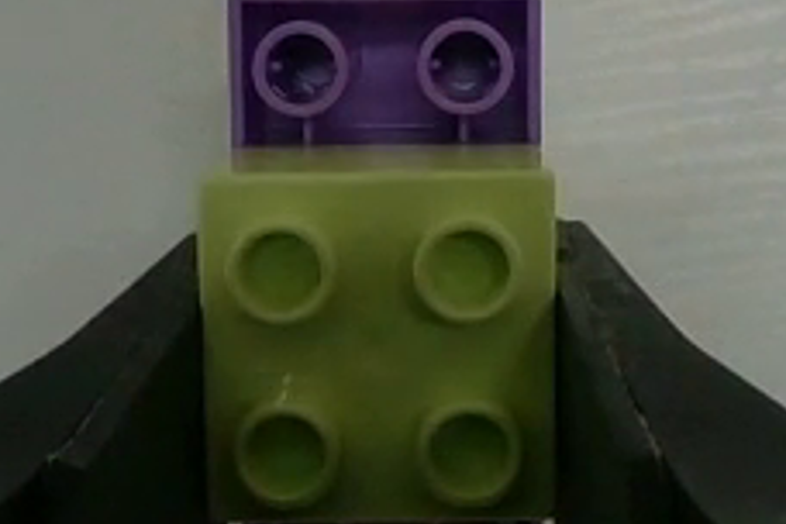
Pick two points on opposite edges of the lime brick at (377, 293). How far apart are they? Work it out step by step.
Actual size ≈ 3.1 cm
Edge pixels: (377, 167), (377, 522)
Size in the image = 522 - 167 = 355 px
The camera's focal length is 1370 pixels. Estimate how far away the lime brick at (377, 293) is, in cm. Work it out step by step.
Depth = focal length · actual size / size in the image = 1370 · 3.1 / 355 = 12.0 cm
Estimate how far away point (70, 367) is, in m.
0.10
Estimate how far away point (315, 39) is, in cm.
13.7
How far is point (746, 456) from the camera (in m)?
0.08
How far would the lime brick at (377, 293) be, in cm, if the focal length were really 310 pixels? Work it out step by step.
Depth = focal length · actual size / size in the image = 310 · 3.1 / 355 = 2.7 cm
